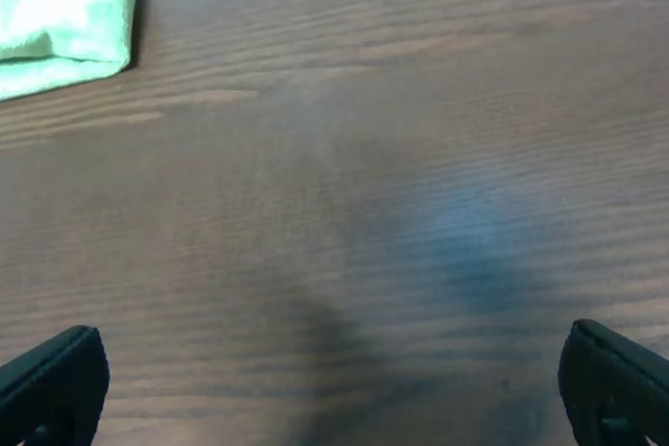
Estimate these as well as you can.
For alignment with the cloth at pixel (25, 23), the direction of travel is left.
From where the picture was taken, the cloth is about 34.3 cm away.
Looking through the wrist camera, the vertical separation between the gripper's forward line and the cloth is 1.3 cm up.
